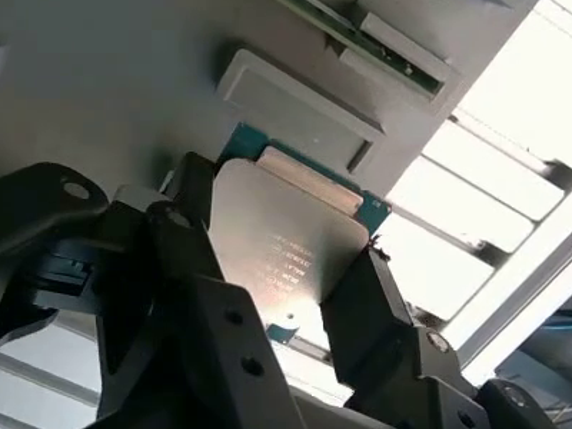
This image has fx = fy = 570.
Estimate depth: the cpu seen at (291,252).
14.5 cm.

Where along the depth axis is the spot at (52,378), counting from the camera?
26.0 cm.

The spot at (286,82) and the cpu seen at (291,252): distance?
6.5 cm.

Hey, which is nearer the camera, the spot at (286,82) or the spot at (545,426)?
The spot at (545,426).

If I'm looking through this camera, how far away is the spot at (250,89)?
18.4 cm.

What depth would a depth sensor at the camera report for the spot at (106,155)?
20.3 cm.

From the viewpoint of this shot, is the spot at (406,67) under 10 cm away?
No.

